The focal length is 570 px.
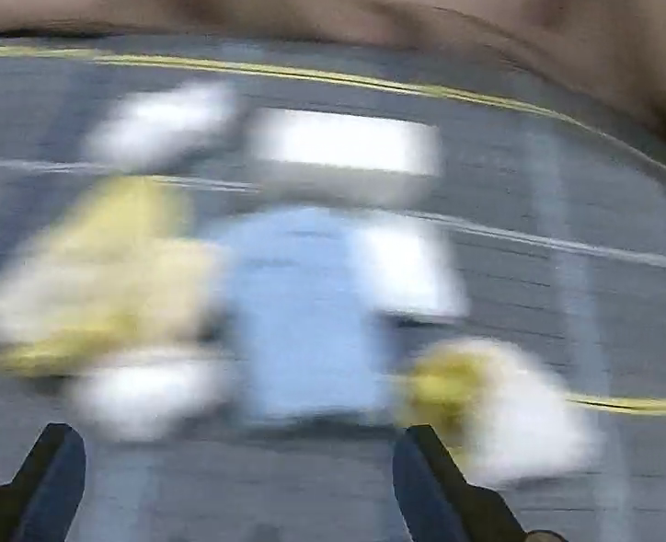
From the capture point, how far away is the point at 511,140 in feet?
1.205

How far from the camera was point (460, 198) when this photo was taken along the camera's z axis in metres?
0.340

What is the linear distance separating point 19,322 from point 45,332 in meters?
0.014

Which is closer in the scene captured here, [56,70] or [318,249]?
[318,249]

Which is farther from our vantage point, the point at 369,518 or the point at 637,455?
the point at 637,455

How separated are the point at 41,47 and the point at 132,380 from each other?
309mm

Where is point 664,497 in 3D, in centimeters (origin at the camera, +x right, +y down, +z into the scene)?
(16.6, 10.5, 22.6)

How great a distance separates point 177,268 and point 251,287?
3.3 cm

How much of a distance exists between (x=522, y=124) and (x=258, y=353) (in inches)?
10.57

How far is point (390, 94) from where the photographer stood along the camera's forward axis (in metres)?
0.376

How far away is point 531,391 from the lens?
0.200 metres

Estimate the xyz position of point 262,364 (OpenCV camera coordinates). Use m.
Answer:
(-0.025, 0.034, 0.204)

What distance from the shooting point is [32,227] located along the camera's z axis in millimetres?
268

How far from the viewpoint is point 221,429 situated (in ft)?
0.709

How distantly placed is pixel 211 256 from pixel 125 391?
65mm

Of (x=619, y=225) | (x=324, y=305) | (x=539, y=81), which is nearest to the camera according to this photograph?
(x=324, y=305)

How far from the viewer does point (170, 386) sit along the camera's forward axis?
193mm

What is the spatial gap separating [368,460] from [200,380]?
75 mm

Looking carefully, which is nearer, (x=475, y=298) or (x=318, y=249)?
(x=318, y=249)

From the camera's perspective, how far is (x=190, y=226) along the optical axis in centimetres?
28.7

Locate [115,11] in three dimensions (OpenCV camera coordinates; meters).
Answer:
(-0.160, -0.202, 0.380)

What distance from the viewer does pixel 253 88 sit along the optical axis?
36.4 centimetres

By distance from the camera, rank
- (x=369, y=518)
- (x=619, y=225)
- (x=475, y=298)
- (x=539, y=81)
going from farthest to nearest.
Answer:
(x=539, y=81) > (x=619, y=225) > (x=475, y=298) > (x=369, y=518)
